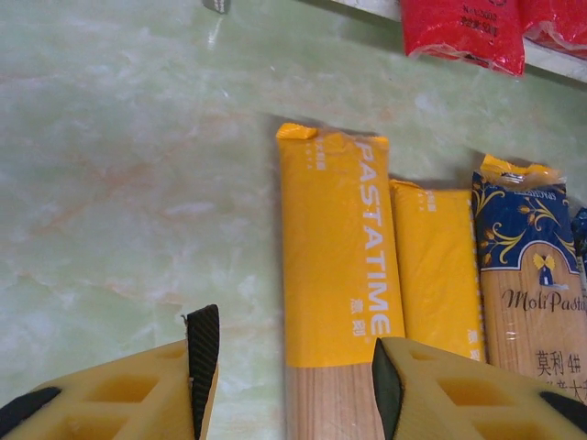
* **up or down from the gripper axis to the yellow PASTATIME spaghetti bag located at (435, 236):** down
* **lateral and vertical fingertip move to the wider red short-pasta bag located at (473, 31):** 106 millimeters to the right; 67 millimeters up
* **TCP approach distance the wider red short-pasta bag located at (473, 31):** 181 millimeters
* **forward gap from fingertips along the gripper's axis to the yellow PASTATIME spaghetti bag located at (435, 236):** 151 millimeters
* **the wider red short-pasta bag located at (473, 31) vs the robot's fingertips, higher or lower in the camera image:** higher
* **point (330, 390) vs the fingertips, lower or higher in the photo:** lower
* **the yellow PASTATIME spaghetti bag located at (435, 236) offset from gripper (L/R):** 97 millimeters to the right
